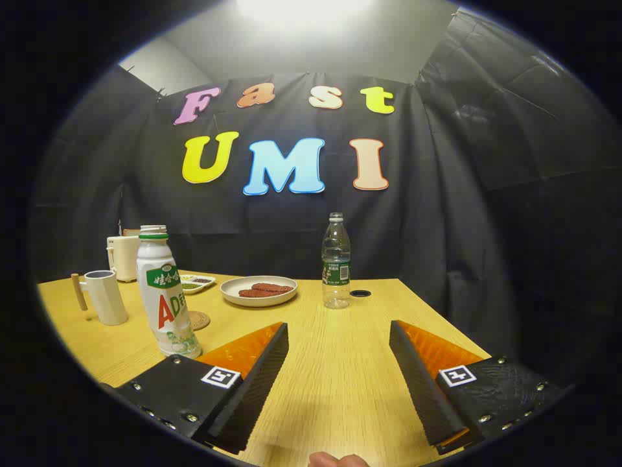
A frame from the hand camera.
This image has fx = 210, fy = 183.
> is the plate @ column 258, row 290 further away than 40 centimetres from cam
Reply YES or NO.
YES
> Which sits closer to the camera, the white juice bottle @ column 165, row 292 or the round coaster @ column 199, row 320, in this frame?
the white juice bottle
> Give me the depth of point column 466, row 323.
59.9 centimetres
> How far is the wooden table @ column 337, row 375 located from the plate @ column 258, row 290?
33.4 centimetres
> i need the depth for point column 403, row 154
78.2 centimetres
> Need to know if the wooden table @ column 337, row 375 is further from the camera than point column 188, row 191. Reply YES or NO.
NO
